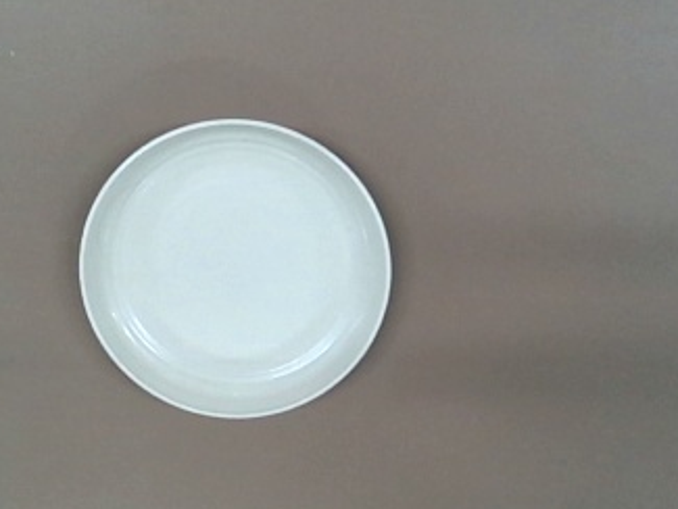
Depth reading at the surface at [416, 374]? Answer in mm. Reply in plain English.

I'd estimate 560 millimetres.

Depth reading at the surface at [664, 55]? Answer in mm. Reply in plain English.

I'd estimate 516 millimetres.

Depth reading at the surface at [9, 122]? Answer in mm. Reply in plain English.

I'd estimate 506 millimetres.

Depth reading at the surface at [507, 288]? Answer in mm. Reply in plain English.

I'd estimate 548 millimetres.

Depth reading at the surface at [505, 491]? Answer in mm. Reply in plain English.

I'd estimate 586 millimetres.

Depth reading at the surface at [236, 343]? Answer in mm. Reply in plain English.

I'd estimate 548 millimetres.

